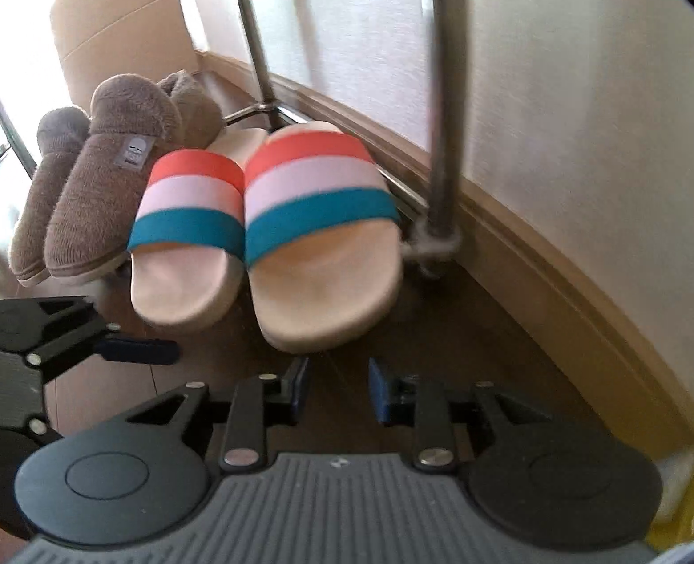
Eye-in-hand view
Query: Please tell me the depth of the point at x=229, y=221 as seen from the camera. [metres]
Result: 0.197 metres
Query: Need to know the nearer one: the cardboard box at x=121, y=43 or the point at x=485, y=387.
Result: The point at x=485, y=387
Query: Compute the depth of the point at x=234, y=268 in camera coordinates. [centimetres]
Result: 18.9 centimetres
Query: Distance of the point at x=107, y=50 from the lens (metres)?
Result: 0.821 metres
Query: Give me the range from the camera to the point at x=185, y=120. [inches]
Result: 10.1 inches
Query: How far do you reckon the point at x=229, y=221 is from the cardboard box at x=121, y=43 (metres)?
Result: 1.332 metres
